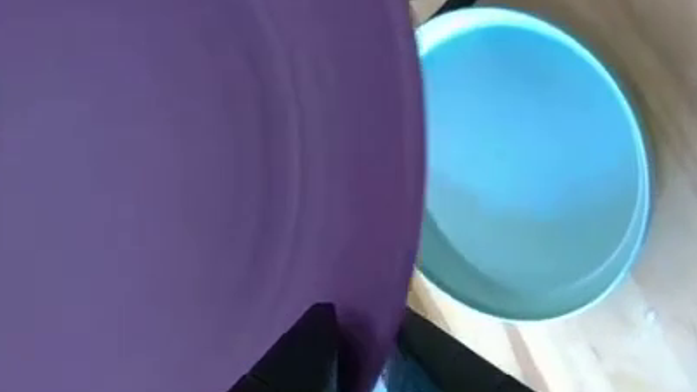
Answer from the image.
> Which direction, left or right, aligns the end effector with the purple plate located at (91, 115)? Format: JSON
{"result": "left"}
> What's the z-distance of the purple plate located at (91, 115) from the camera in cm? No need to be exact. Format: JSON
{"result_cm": 13}
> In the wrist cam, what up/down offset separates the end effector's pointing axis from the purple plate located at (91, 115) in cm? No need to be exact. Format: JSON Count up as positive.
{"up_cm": 4}
